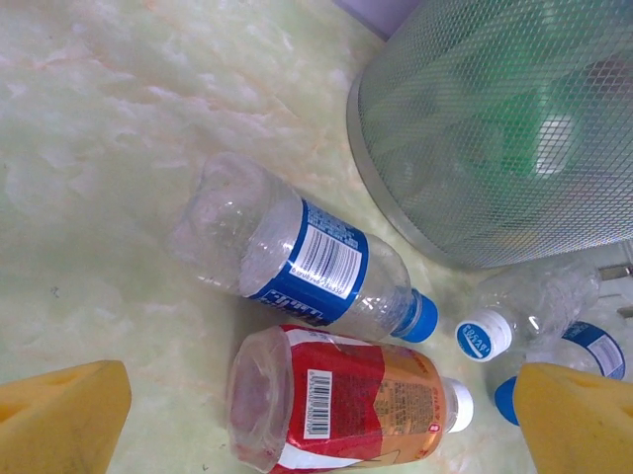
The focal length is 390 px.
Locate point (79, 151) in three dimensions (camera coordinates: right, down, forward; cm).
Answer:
(-11.6, -4.2, 18.9)

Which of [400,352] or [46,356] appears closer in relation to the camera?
[46,356]

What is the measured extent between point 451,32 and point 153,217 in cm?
19.3

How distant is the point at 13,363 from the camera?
15.1 centimetres

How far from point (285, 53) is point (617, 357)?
1.146ft

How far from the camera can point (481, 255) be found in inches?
11.20

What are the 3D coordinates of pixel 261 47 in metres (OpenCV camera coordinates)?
(-0.040, -0.137, 0.280)

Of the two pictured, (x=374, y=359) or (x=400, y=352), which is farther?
(x=400, y=352)

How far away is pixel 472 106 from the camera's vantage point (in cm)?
21.3

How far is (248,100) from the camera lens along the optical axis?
25.8 centimetres

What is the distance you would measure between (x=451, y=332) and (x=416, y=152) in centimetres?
13.9

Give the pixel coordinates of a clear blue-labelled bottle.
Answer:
[298, 257]

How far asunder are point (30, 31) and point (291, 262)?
0.18 m

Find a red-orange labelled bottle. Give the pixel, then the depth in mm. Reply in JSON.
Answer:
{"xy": [346, 405], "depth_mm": 158}

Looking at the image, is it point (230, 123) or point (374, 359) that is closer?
point (374, 359)

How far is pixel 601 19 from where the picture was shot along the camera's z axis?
6.16 inches

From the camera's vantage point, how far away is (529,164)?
205 mm

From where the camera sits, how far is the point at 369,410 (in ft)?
0.54

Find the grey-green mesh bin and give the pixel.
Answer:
(495, 129)

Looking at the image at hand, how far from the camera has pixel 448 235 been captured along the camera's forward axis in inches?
10.76
